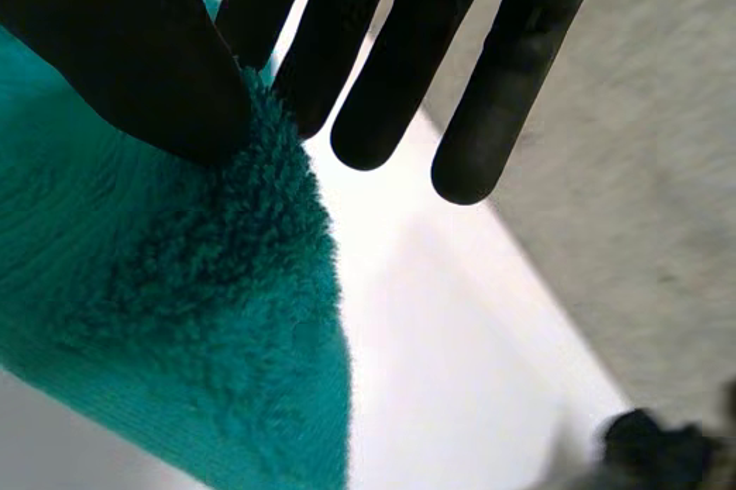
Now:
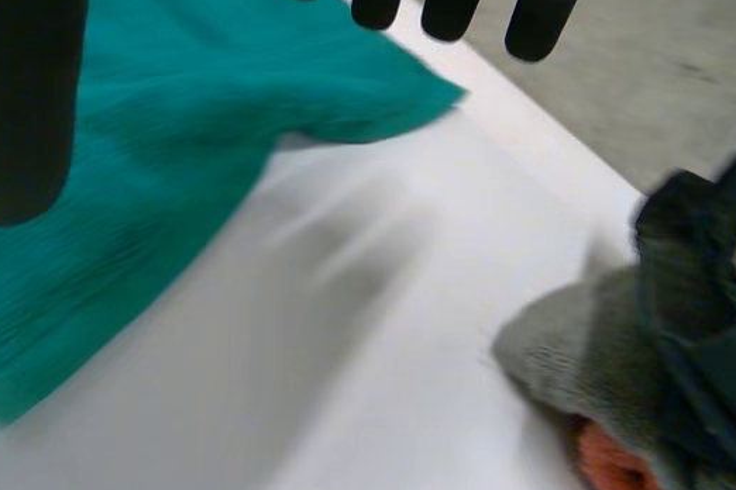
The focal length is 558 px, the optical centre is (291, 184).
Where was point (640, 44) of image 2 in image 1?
[632, 245]
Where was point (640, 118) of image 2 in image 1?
[618, 306]
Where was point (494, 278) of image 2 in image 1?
[482, 467]
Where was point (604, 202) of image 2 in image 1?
[574, 382]
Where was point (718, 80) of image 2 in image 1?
[689, 295]
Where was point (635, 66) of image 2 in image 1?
[623, 262]
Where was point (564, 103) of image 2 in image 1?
[556, 274]
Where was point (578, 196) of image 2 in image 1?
[555, 377]
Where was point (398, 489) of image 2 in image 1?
out of view
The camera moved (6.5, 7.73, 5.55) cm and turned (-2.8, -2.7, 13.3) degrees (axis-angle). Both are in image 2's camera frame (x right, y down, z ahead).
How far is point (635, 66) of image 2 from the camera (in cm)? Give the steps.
Match in image 1: (623, 262)
Lens distortion: small
Without the rotation = (623, 262) rotated by (2.8, 2.7, -13.3) degrees = (665, 153)
Shift in y = 153 - 66 = 87 px
Pixels from centre = 153 - 184 = -31 px
Depth = (focal length * move down - pixels from centre * move ahead) / shift = (558 * 7.73 - (-31) * 5.55) / 87 = (4313.34 - (-172.05)) / 87 = 4485.39 / 87 = 51.6 cm
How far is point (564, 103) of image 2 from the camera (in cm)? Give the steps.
Match in image 1: (556, 274)
Lens distortion: small
Without the rotation = (556, 274) rotated by (2.8, 2.7, -13.3) degrees = (598, 181)
Shift in y = 181 - 103 = 78 px
Pixels from centre = 181 - 184 = -3 px
Depth = (focal length * move down - pixels from centre * move ahead) / shift = (558 * 7.73 - (-3) * 5.55) / 78 = (4313.34 - (-16.65)) / 78 = 4329.99 / 78 = 55.5 cm
